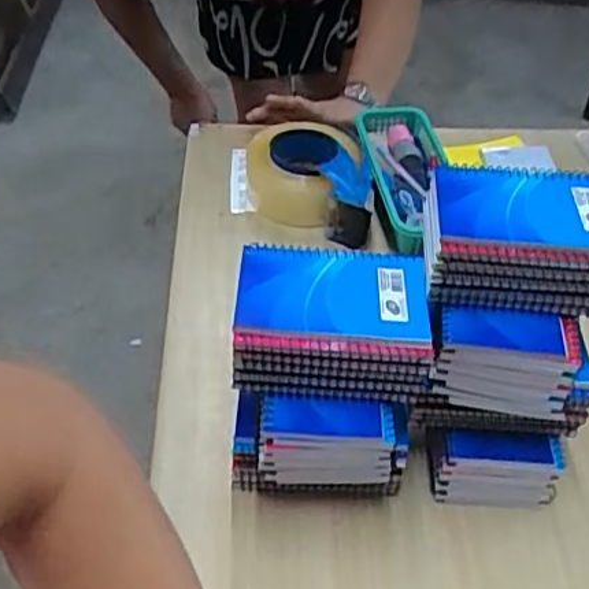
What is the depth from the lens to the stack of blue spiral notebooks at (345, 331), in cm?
53.4
